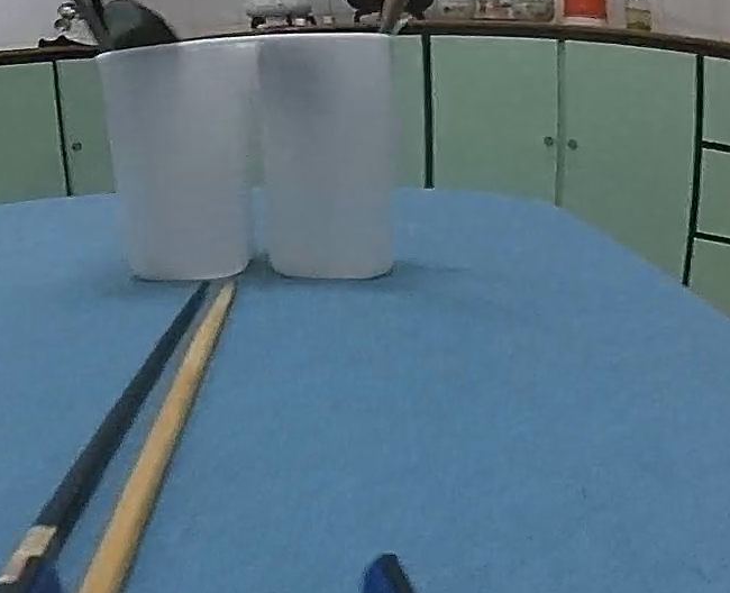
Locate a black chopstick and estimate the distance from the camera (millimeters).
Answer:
(120, 410), 197 millimeters

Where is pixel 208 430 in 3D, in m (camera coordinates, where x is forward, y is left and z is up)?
(0.195, 0.045, -0.039)

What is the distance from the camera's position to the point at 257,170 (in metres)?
0.35

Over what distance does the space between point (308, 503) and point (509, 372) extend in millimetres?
106

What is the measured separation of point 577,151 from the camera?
1.70m

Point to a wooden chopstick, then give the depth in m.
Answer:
(160,455), 0.171 m

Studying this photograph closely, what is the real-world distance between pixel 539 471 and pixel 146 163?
24.2 centimetres

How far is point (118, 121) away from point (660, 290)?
296mm

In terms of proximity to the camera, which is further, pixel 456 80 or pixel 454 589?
pixel 456 80

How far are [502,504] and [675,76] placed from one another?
1.68m

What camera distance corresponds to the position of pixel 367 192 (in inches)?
13.39

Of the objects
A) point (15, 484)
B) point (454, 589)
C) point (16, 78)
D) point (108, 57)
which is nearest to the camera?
point (454, 589)

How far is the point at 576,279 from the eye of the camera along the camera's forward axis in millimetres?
364

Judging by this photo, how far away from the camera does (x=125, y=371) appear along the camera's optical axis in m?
0.23

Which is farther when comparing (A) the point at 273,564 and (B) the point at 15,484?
(B) the point at 15,484

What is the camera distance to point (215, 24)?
255.1 centimetres

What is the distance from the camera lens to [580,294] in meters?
0.34

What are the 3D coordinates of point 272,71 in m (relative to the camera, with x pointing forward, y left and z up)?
(0.315, 0.040, 0.107)

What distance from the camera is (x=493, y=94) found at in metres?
1.75
